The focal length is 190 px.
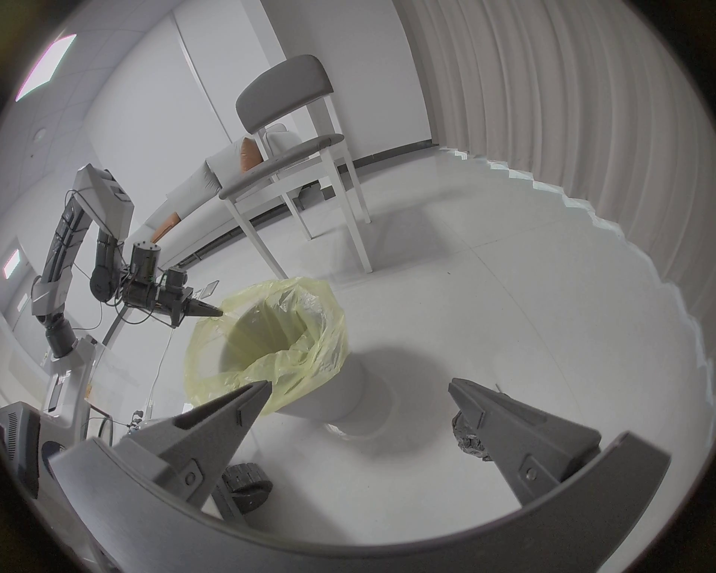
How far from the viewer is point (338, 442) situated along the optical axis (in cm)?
34.7

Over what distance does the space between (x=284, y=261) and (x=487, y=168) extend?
1459 mm

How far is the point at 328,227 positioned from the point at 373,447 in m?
1.01

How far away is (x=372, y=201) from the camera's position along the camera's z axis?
1.14 metres

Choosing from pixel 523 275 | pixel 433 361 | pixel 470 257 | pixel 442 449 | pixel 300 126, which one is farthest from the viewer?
pixel 300 126

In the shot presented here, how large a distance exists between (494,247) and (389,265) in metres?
0.38

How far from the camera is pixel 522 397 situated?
282mm

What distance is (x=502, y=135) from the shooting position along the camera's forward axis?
867mm

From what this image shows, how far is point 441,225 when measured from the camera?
749 millimetres

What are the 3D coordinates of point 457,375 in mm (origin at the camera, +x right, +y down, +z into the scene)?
(218, 194, 371)

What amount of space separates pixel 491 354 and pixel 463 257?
1.114ft

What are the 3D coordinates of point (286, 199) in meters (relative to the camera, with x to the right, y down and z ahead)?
(-0.341, -0.419, 0.856)

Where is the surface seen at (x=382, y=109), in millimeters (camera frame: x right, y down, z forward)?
(260, -1830, 1565)

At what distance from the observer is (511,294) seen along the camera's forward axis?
1.457 feet

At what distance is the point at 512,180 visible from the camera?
2.821 feet

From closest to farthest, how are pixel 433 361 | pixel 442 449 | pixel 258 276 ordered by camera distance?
1. pixel 442 449
2. pixel 433 361
3. pixel 258 276

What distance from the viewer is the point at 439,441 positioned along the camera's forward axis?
29.3 centimetres

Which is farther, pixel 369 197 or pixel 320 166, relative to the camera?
pixel 369 197

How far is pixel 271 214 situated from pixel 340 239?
1.07 meters

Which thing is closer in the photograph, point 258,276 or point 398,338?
point 398,338

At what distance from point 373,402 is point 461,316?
0.987 feet

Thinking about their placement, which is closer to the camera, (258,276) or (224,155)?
(258,276)

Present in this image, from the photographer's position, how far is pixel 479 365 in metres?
0.36
